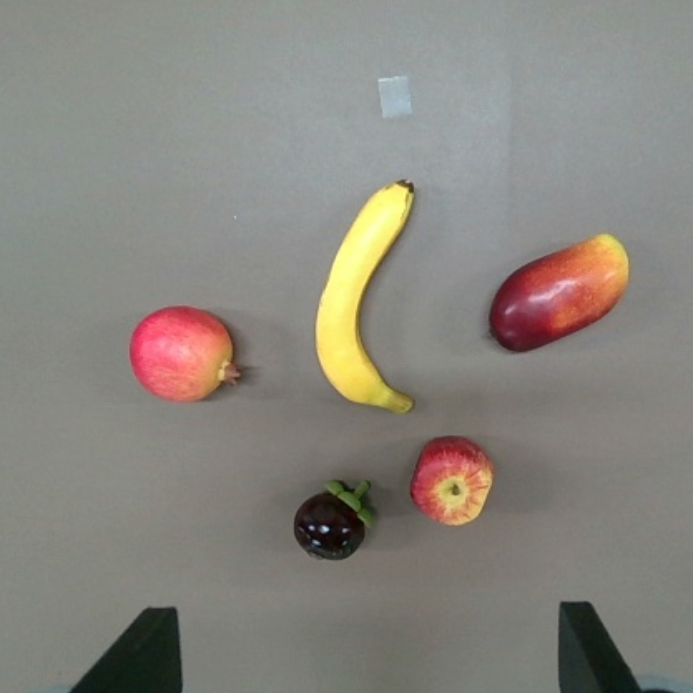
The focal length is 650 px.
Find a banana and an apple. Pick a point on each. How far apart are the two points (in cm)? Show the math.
Banana: at (348, 368), depth: about 52.3 cm
Apple: at (454, 469), depth: about 51.1 cm
Offset across the image: about 11.7 cm
Depth offset = 52.3 - 51.1 = 1.2 cm
Straight-line distance = sqrt(offset across the image^2 + depth offset^2) = sqrt(11.7^2 + 1.2^2) = 11.8 cm
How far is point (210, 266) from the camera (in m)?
0.540
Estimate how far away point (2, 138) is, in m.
0.521
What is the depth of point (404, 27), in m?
0.497
